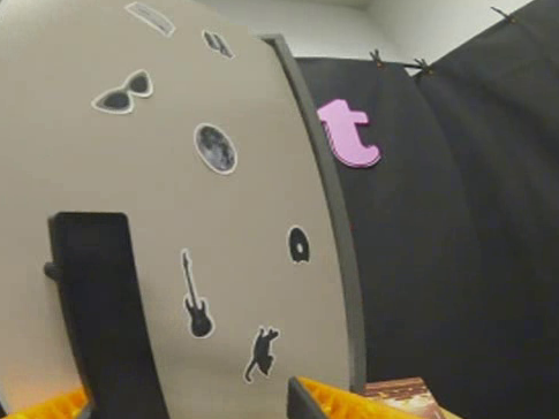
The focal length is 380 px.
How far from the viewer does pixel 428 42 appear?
1689 mm

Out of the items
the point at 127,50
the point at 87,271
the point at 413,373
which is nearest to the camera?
the point at 87,271

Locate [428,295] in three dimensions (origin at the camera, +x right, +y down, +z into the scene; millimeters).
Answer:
(407, 243, 908)

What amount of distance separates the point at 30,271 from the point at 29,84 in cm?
8.8

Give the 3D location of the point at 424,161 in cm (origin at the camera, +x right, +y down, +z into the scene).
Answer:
(44.0, -16.7, 104.3)

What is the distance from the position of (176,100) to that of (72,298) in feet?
0.474

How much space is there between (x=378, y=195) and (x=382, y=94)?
415 mm

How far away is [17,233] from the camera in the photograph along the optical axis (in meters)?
0.101

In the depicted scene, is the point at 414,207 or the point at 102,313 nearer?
the point at 102,313

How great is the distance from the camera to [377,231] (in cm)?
92.9

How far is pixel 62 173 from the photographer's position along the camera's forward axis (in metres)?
0.123

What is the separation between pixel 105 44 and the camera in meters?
0.163

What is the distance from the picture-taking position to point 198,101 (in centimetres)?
21.6

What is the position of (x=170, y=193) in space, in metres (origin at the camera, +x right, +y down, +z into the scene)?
(-0.052, -0.009, 0.171)

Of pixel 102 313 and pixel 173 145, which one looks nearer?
pixel 102 313

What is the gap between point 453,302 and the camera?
922 mm

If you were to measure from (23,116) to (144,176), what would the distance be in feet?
0.210

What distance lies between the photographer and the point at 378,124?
1.062 m

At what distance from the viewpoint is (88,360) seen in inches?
3.73

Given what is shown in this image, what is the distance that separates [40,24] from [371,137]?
991 mm

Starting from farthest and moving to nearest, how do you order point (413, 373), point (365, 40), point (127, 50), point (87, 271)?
point (365, 40), point (413, 373), point (127, 50), point (87, 271)

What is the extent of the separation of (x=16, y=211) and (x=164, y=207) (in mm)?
72
